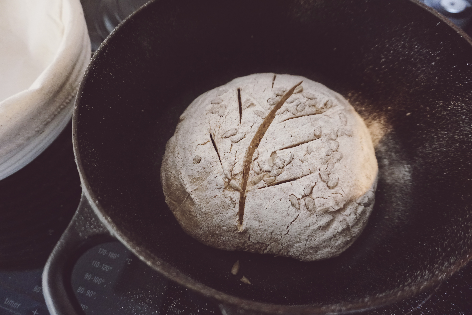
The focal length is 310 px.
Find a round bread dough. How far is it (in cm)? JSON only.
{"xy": [278, 171], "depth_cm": 25.9}
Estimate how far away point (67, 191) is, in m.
0.301
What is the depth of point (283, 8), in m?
0.300
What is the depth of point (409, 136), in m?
0.309
